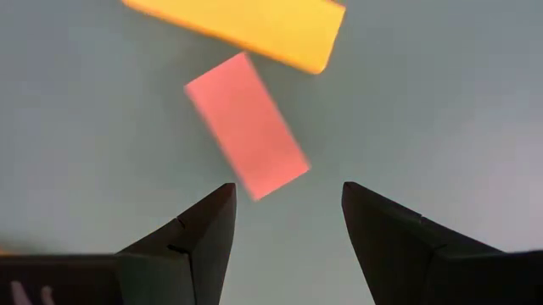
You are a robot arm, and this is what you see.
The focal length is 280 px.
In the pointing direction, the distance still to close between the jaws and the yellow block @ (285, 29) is 33mm.
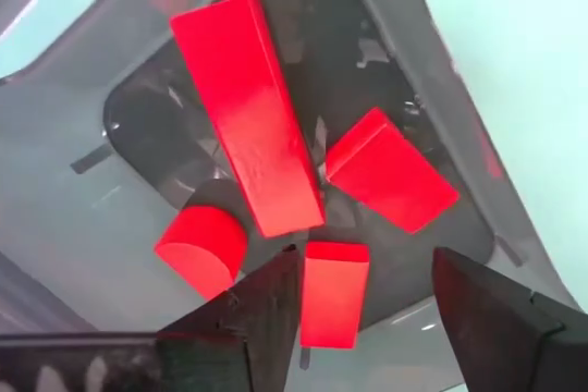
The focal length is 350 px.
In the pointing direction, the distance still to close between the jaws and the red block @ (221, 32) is 36mm.
